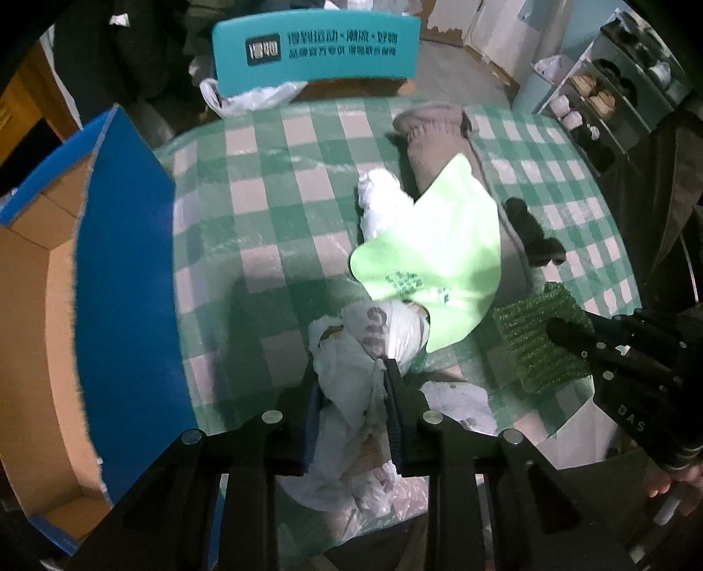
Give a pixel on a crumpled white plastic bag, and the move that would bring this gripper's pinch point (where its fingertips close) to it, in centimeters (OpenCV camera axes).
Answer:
[365, 347], offset (0.7, -1.0, -0.4)

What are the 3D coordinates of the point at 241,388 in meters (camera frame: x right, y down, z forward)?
(-0.075, 0.064, 0.169)

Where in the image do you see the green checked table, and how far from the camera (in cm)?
(264, 229), 20.3 cm

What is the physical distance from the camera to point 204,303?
0.177m

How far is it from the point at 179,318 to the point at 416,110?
0.265 metres

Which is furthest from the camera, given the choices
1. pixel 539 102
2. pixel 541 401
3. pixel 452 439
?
pixel 539 102

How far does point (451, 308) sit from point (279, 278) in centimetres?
12.8

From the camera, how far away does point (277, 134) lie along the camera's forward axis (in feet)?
0.737

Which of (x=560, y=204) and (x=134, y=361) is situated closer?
(x=134, y=361)

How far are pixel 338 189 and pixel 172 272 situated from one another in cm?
15.9

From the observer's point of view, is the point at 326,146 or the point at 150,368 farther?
the point at 326,146

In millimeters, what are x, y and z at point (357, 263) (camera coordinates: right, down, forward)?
(6, -25, 202)

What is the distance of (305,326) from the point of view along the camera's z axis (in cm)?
19.2

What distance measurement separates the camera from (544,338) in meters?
0.151

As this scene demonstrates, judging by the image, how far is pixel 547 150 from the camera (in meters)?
0.287

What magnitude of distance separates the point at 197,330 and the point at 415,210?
7.29 inches

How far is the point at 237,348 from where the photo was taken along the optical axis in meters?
0.175

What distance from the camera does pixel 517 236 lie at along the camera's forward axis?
0.719ft

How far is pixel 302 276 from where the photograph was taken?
202 mm

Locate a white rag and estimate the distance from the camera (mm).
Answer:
(382,207), 193 mm
